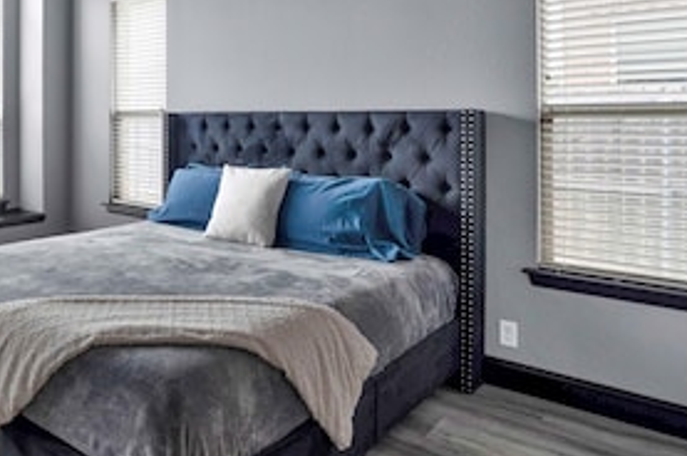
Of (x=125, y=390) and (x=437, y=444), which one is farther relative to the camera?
(x=437, y=444)

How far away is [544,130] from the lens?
10.8ft

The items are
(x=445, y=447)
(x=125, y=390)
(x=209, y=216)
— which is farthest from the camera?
(x=209, y=216)

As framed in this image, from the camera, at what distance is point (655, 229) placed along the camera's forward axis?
125 inches

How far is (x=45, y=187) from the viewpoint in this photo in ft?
16.1

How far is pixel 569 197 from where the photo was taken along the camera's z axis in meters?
3.32

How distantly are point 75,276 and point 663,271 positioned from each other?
247 centimetres

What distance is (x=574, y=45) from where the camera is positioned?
10.5ft

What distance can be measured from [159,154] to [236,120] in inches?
37.0

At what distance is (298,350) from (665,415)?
1.85 m

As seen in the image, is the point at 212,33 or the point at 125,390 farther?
the point at 212,33

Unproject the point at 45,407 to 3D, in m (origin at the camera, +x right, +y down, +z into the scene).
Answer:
(-0.87, 0.53, 1.76)

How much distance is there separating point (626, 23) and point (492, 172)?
2.77 ft

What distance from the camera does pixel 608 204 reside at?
324cm

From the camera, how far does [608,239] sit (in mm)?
3264

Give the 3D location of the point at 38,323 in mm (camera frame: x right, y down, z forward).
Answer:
(-960, 308, 1866)

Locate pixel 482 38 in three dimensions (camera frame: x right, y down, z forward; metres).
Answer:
(0.63, -0.95, 3.33)

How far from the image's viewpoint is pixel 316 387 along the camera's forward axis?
2082 millimetres

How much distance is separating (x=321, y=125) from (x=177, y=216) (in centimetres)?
101

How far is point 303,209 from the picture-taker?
131 inches

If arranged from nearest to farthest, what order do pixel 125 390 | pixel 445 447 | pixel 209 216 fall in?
pixel 125 390
pixel 445 447
pixel 209 216

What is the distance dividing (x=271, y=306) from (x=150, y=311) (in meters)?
0.41

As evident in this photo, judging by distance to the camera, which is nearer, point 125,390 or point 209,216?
point 125,390
